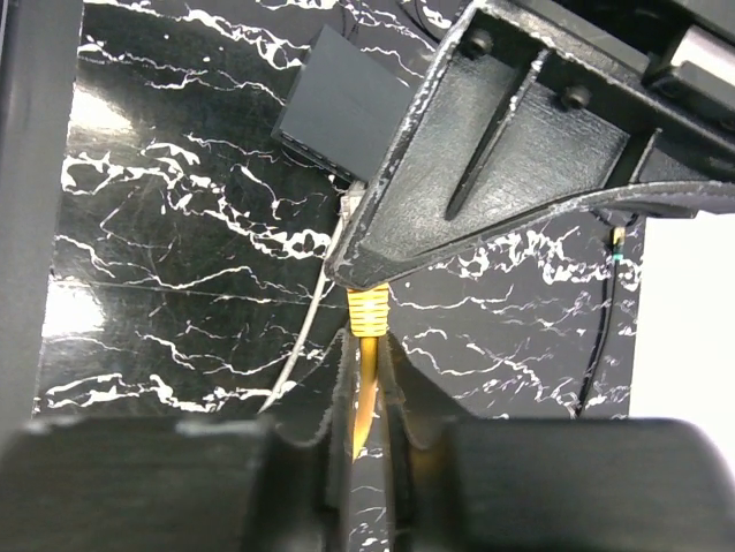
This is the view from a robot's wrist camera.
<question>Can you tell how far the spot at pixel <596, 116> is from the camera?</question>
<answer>From the look of it, the spot at pixel <596, 116> is 12.5 cm from the camera.</answer>
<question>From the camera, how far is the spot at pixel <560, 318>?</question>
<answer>The scene depth at the spot at pixel <560, 318> is 55.9 cm.</answer>
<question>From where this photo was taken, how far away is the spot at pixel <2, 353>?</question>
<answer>From the lens, the spot at pixel <2, 353> is about 28.9 cm away.</answer>
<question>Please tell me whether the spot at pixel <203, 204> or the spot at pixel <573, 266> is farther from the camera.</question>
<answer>Comparing how far the spot at pixel <203, 204> and the spot at pixel <573, 266> are from the camera, the farther is the spot at pixel <573, 266>.</answer>
